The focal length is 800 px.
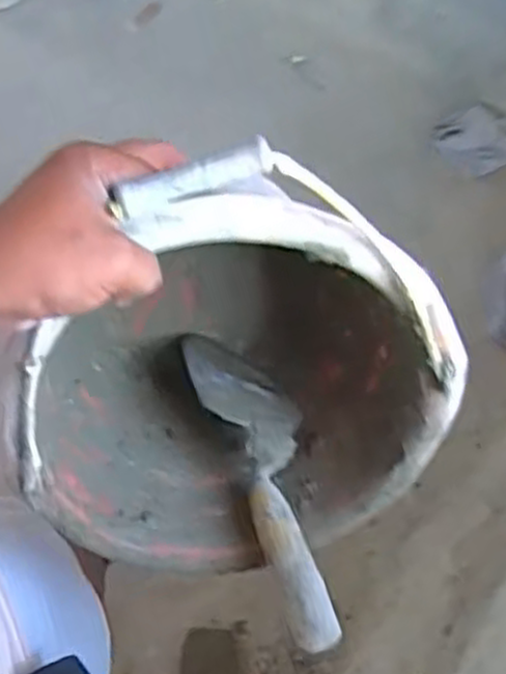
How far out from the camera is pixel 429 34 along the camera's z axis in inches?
66.11

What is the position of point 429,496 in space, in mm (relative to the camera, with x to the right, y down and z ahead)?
(316, 287, 1446)

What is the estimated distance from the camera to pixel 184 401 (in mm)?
689

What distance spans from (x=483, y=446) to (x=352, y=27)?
2.893 ft

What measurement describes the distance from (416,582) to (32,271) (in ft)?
3.720

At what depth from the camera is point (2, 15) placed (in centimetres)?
177.2

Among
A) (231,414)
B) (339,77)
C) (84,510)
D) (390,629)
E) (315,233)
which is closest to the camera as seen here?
(315,233)

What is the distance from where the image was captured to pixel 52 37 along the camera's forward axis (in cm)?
178.0

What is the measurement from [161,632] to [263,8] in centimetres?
127.3

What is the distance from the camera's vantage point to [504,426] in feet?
4.928

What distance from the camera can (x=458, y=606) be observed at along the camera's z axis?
130.9 cm

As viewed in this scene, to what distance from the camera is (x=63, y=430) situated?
0.549 metres

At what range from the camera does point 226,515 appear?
1.997 feet

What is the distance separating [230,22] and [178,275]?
128.2cm

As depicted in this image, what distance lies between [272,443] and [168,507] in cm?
9.6

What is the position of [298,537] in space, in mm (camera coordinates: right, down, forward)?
(32, 142, 561)

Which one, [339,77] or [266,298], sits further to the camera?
[339,77]

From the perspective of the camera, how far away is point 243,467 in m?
0.650

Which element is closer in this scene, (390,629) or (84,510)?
(84,510)

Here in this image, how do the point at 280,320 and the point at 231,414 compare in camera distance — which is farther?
the point at 280,320

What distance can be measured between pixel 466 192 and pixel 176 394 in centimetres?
124.7

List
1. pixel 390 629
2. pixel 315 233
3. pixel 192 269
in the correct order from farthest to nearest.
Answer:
1. pixel 390 629
2. pixel 192 269
3. pixel 315 233

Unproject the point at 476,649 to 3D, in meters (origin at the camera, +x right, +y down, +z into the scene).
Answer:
(0.348, 0.487, 1.232)
